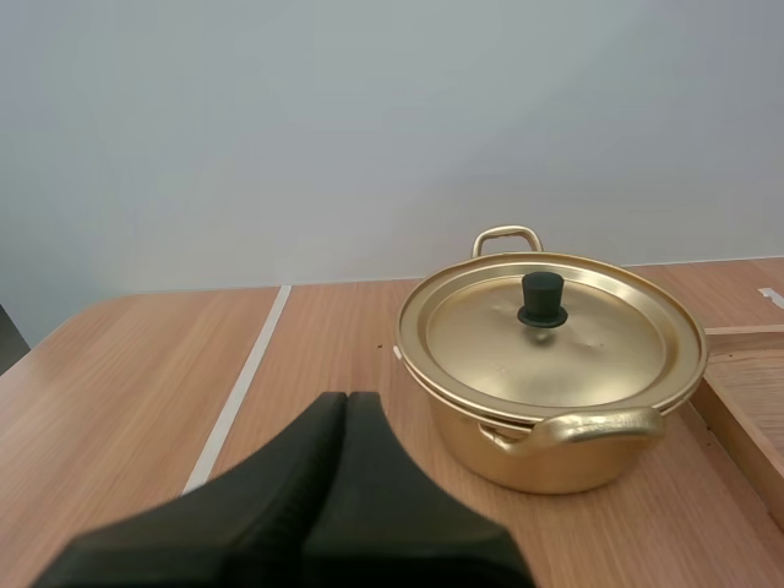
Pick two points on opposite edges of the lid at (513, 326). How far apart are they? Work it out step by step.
Actual size ≈ 16.8 cm
Endpoints: (419, 286), (683, 399)
Apparent size = √((683 − 419)² + (399 − 286)²) = 287 px
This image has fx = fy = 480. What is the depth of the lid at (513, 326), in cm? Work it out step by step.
Depth = focal length × actual size ÷ apparent size = 480 × 16.8 ÷ 287 = 28.1 cm
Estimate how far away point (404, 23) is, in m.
0.37
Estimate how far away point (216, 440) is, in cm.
31.6
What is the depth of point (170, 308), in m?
0.48
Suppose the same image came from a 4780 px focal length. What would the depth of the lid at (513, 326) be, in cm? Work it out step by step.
Depth = focal length × actual size ÷ apparent size = 4780 × 16.8 ÷ 287 = 279.8 cm
